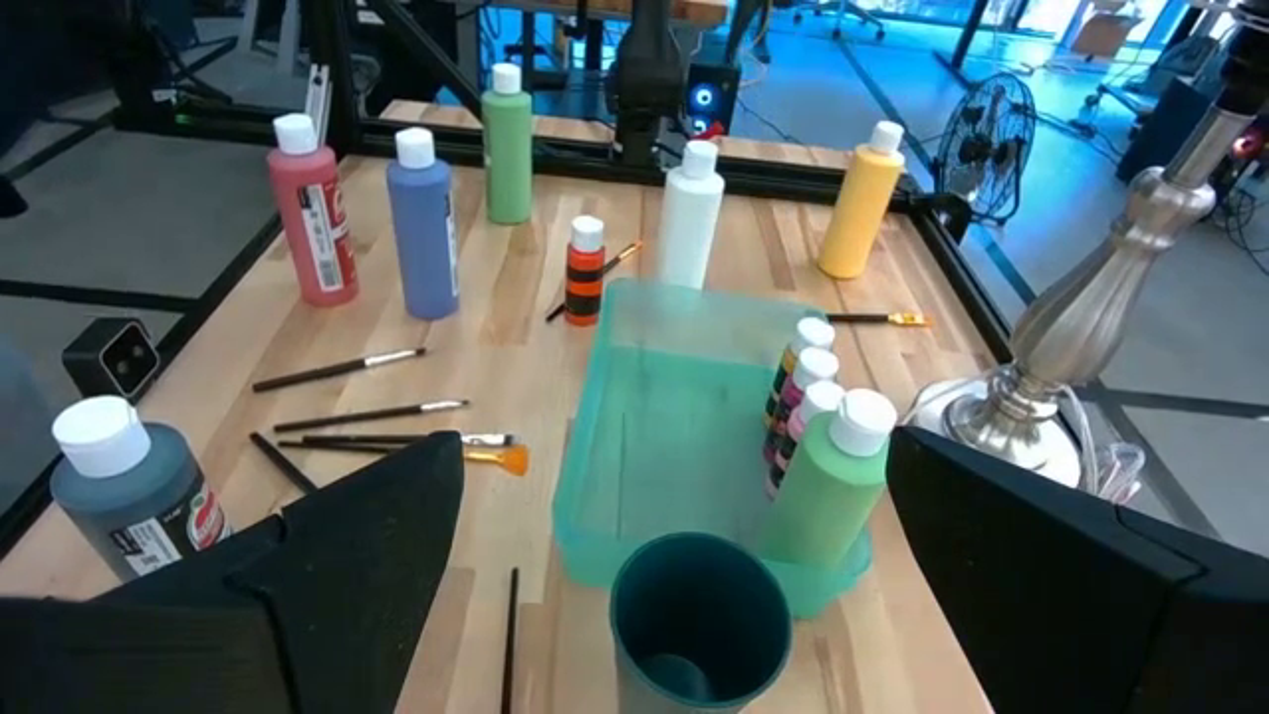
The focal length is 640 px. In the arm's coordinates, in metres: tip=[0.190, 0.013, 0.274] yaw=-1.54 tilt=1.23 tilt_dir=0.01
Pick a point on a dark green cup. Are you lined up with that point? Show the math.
Dark green cup: pixel (698, 611)
Where the gripper would land if lowered vertically: below the image
Offset right in the image ≈ 0.040 m
Offset up in the image ≈ 0.101 m
Image right, in the arm's axes = (cos(yaw), sin(yaw)) = (cos(-1.54), sin(-1.54)) = (0.031, -1.000)
Image up, in the arm's axes = (-sin(yaw), cos(yaw)) = (1.000, 0.031)
Move = offset right * image right + offset up * image up = 0.040 * (0.031, -1.000) + 0.101 * (1.000, 0.031) = (0.102, -0.037) m
Target = tip + move = (0.190, 0.013) + (0.102, -0.037) = (0.292, -0.024) m
Distance to move = sqrt(0.102^2 + (-0.037)^2) = 0.109 m
Lined up (within 0.02 m)? 0.109 >= 0.02, so no
